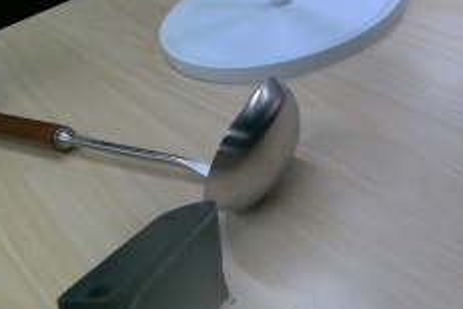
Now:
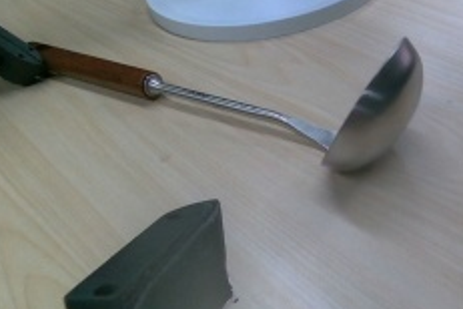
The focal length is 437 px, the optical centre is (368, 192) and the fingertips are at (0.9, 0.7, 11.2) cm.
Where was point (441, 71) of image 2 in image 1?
out of view
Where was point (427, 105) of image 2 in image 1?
[450, 155]
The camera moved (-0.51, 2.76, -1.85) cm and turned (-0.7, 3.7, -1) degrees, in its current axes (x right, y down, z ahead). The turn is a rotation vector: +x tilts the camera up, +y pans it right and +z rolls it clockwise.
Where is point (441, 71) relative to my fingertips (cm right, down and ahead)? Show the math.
In image 1: out of view, so can't triangulate
Estimated depth ≈ 27.1 cm
Right of the camera = (x - centre x) × depth / focal length = (441 - 368) × 27.1 / 437 = 4.5 cm
Down from the camera = (y - centre y) × depth / focal length = (71 - 192) × 27.1 / 437 = -7.5 cm
From the fingertips = (right, down, depth) - fingertips = (4.5, -7.5, 27.1) - (0.9, 0.7, 11.2) = (3.6, -8.2, 15.9) cm
Would the fingertips close on that exact spot? no
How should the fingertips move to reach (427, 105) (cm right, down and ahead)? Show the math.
In image 1: (450, 155)
Lens distortion: small
Corrected for the turn = (450, 155) rotated by (0.7, -3.7, 1) degrees = (422, 151)
Disparity in y = 151 - 105 = 46 px
Pixels from centre = 151 - 192 = -41 px
Depth = (focal length × move down - pixels from centre × move ahead) / disparity = (437 × 2.76 - (-41) × (-1.85)) / 46 = (1206.12 - 75.85) / 46 = 1130.27 / 46 = 24.6 cm
Right of the camera = (x - centre x) × depth / focal length = (427 - 368) × 24.6 / 437 = 3.3 cm
Down from the camera = (y - centre y) × depth / focal length = (105 - 192) × 24.6 / 437 = -4.9 cm
From the fingertips = (right, down, depth) - fingertips = (3.3, -4.9, 24.6) - (0.9, 0.7, 11.2) = (2.4, -5.6, 13.4) cm
Would the fingertips close on that exact spot? no
